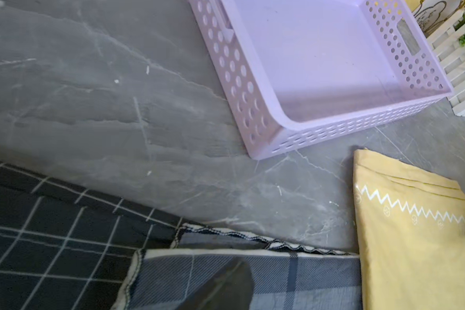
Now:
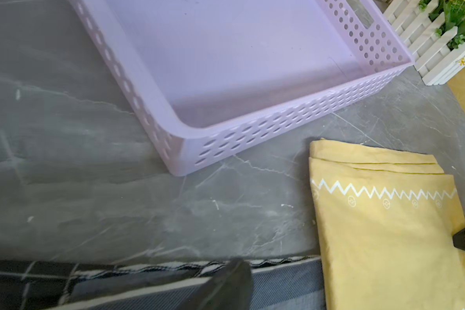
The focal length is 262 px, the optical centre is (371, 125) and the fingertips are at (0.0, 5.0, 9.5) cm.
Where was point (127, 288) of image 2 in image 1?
[217, 246]
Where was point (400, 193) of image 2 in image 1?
[427, 212]
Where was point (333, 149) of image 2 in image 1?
[374, 160]
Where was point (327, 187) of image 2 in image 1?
[367, 193]
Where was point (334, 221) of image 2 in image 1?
[372, 226]
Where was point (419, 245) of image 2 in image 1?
[441, 264]
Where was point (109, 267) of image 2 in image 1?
[204, 225]
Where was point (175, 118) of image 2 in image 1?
[280, 109]
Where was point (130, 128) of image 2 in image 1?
[222, 111]
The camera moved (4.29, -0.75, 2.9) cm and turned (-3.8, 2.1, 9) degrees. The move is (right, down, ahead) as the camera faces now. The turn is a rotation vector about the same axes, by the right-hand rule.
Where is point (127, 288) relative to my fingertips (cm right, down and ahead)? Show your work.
Same point in image 1: (217, 246)
Lens distortion: small
With the camera's turn undone = (217, 246) rotated by (3.8, -2.1, -9) degrees = (228, 251)
Disparity in x = 228 - 127 = 101 px
Pixels from centre = 228 - 371 = -143 px
Depth = (focal length * move right - pixels from centre * move ahead) / disparity = (262 * 4.29 - (-143) * 2.9) / 101 = (1123.98 - (-414.7)) / 101 = 1538.68 / 101 = 15.2 cm
Right of the camera ≈ -14.2 cm
Down from the camera ≈ 8.9 cm
Offset = (right, down, depth) - fingertips = (-14.2, 8.9, 15.2) - (0.0, 5.0, 9.5) = (-14.2, 3.9, 5.7) cm
Would closing now pinch that exact spot? no
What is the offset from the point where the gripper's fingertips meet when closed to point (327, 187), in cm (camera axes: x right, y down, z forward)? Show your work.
Same point in image 1: (367, 193)
Lens distortion: small
With the camera's turn undone = (367, 193) rotated by (3.8, -2.1, -9) degrees = (367, 175)
Disparity in x = 367 - 327 = 40 px
Pixels from centre = 367 - 371 = -4 px
Depth = (focal length * move right - pixels from centre * move ahead) / disparity = (262 * 4.29 - (-4) * 2.9) / 40 = (1123.98 - (-11.6)) / 40 = 1135.58 / 40 = 28.4 cm
Right of the camera ≈ -4.8 cm
Down from the camera ≈ 6.2 cm
Offset = (right, down, depth) - fingertips = (-4.8, 6.2, 28.4) - (0.0, 5.0, 9.5) = (-4.8, 1.2, 18.9) cm
Would closing now pinch that exact spot? no
